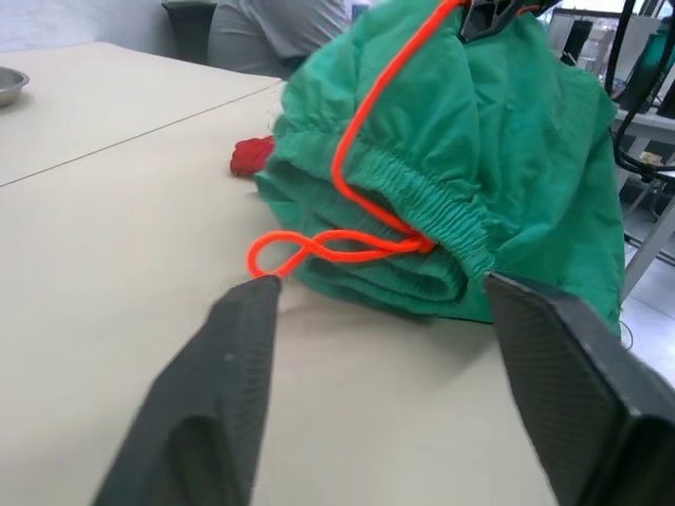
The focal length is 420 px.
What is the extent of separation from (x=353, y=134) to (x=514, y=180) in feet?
0.28

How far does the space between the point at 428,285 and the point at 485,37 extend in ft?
0.46

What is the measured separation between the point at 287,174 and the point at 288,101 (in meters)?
0.05

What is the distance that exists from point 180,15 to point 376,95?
0.91 m

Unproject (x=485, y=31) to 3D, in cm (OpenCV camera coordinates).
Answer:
(8.1, -12.2, 22.7)

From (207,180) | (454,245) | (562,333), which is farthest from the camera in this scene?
(207,180)

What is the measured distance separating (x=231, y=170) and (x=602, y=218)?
0.913 ft

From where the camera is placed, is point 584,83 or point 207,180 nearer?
point 584,83

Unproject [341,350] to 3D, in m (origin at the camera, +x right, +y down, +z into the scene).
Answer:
(0.002, 0.047, 0.202)

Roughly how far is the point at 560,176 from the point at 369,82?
11.3cm

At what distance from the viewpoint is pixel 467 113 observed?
0.677 feet

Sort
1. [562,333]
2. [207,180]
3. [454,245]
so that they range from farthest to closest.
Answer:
[207,180], [454,245], [562,333]

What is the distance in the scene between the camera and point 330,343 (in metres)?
0.20

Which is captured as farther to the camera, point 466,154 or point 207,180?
point 207,180

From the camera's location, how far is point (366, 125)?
0.22 m

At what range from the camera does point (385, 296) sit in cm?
22.5

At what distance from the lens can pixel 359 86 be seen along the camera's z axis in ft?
0.74

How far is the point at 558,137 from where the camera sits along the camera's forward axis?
22.3cm

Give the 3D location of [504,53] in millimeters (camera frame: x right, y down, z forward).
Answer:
(91, -109, 227)

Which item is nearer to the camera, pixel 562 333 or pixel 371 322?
pixel 562 333

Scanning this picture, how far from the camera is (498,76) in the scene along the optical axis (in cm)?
21.7

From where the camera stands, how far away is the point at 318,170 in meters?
0.22

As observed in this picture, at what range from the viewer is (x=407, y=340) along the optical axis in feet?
0.70
